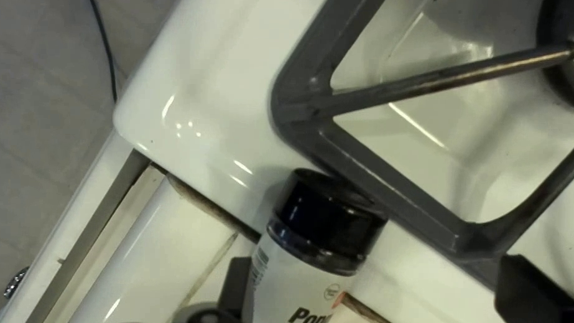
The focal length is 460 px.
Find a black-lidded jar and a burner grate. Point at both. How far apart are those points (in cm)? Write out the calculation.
Black-lidded jar: at (303, 281), depth ≈ 17.6 cm
Burner grate: at (398, 198), depth ≈ 21.0 cm
Offset in the image plane ≈ 5.6 cm
Depth offset = 21.0 - 17.6 = 3.4 cm
Straight-line distance = √(offset in the image plane² + depth offset²) = √(5.6² + 3.4²) = 6.6 cm
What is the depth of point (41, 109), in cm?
110.6
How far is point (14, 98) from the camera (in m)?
1.098
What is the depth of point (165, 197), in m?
0.209
